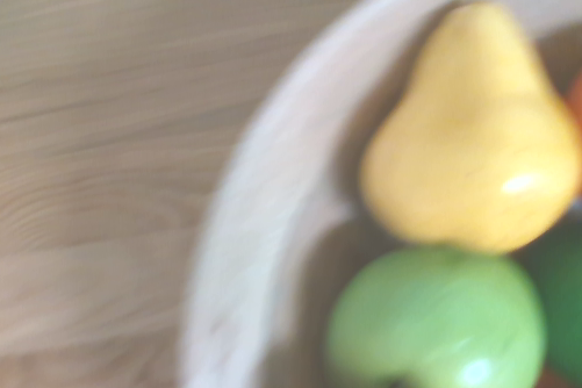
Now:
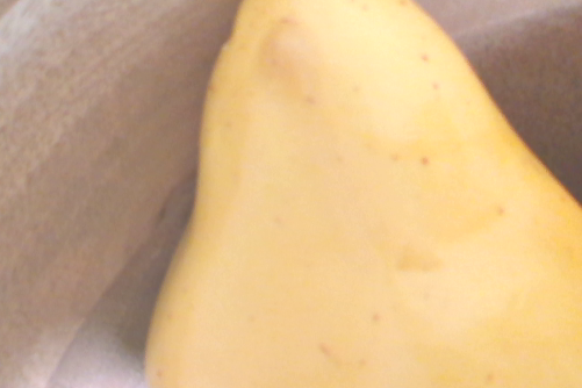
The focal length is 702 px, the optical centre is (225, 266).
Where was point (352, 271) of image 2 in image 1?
[478, 102]
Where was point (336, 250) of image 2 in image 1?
[471, 94]
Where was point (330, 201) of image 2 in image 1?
[470, 76]
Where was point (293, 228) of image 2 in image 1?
[454, 86]
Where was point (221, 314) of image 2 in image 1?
[421, 122]
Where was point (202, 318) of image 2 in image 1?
[412, 126]
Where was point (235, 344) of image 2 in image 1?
[427, 134]
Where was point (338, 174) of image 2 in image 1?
[473, 66]
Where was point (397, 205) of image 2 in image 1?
[496, 78]
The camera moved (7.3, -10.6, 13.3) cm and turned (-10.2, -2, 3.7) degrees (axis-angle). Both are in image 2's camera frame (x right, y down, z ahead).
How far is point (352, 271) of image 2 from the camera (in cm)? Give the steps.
Same point in image 1: (478, 102)
Lens distortion: small
Without the rotation = (478, 102) rotated by (10.2, 2, -3.7) degrees = (507, -59)
Parallax in y = -59 - 271 = -330 px
Pixels from centre = -59 - 266 = -325 px
Depth = (focal length * move down - pixels from centre * move ahead) / parallax = (702 * (-10.6) - (-325) * 13.3) / (-330) = (-7441.2 - (-4322.5)) / (-330) = -3118.7 / (-330) = 9.5 cm
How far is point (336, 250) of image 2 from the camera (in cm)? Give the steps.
Same point in image 1: (471, 94)
Lens distortion: small
Without the rotation = (471, 94) rotated by (10.2, 2, -3.7) degrees = (499, -68)
Parallax in y = -68 - 250 = -318 px
Pixels from centre = -68 - 266 = -334 px
Depth = (focal length * move down - pixels from centre * move ahead) / parallax = (702 * (-10.6) - (-334) * 13.3) / (-318) = (-7441.2 - (-4442.2)) / (-318) = -2999 / (-318) = 9.4 cm
